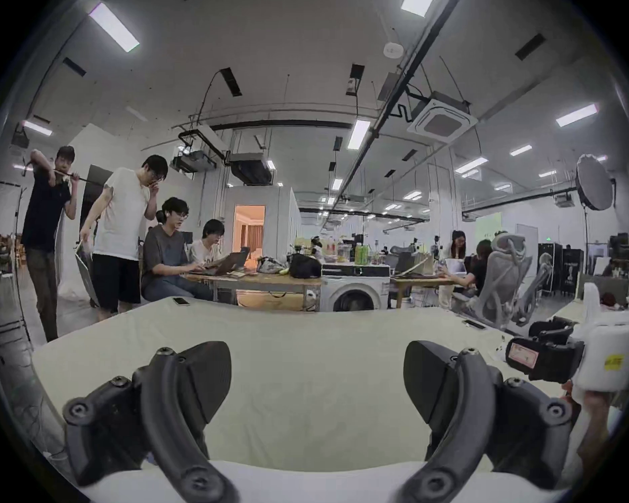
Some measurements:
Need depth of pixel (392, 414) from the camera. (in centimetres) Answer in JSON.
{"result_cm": 32.1}
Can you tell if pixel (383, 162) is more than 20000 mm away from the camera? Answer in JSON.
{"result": false}
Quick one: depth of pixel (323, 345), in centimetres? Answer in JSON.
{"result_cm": 71.0}
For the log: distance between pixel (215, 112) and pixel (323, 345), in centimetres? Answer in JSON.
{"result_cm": 662.2}
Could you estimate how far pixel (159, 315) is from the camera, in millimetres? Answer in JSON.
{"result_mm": 729}
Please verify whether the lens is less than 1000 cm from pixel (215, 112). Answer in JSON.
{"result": true}
